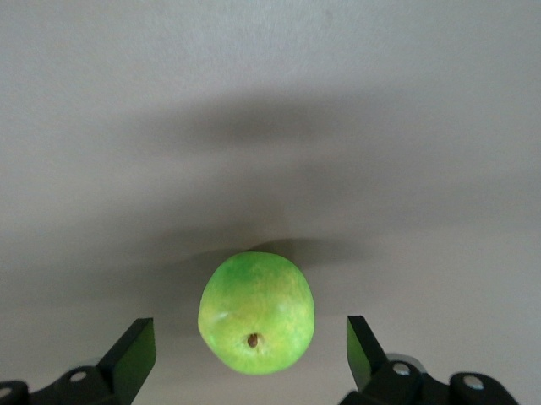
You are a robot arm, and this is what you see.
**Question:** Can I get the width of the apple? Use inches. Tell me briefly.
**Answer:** Around 3.2in across.

